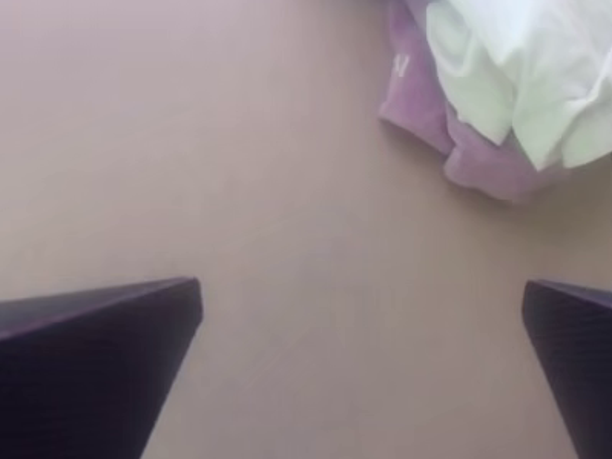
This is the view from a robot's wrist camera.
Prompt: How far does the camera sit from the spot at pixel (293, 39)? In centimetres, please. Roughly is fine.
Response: 36 cm

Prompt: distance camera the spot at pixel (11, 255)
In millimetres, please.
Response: 307 mm

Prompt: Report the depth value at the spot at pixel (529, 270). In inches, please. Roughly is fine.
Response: 13 in

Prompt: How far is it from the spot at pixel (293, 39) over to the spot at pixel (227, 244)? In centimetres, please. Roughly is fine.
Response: 16 cm

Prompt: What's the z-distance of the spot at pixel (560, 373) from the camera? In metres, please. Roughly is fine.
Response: 0.09 m

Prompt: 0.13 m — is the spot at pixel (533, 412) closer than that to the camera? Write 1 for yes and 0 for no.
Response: 0

